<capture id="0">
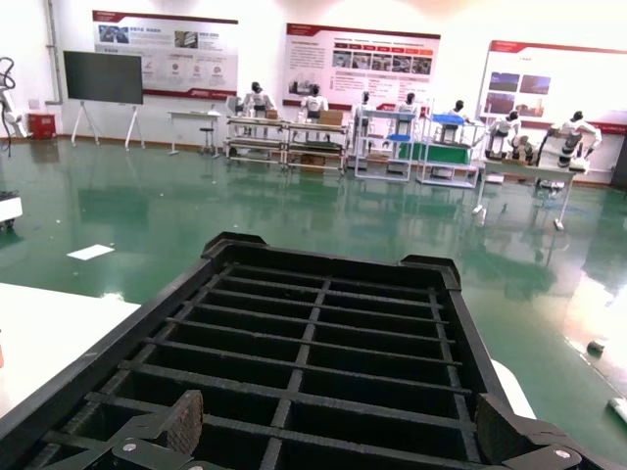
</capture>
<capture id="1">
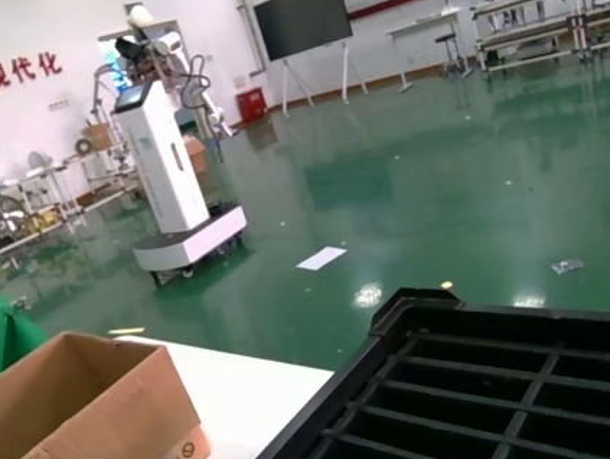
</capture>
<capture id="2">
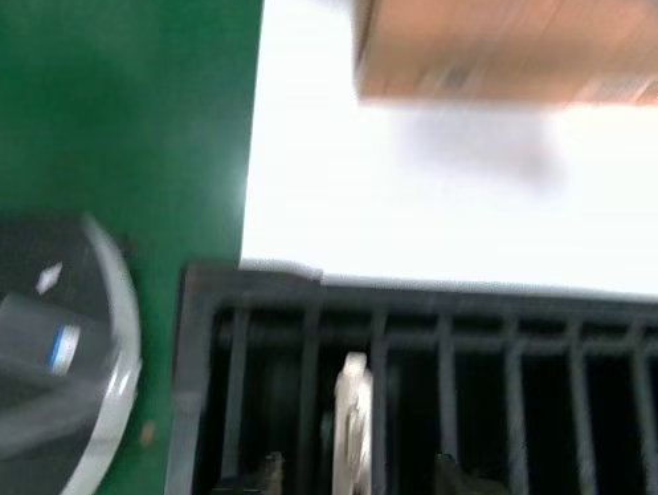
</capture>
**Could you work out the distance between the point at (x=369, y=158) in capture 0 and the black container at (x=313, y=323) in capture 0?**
It comes to 5.92 meters.

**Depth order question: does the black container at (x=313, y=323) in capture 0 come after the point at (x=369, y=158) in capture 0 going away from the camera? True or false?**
false

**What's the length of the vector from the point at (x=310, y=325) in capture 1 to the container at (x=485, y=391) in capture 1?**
roughly 2.07 meters

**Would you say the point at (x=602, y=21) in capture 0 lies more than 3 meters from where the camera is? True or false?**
true

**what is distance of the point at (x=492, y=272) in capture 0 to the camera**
Approximately 2.94 meters.

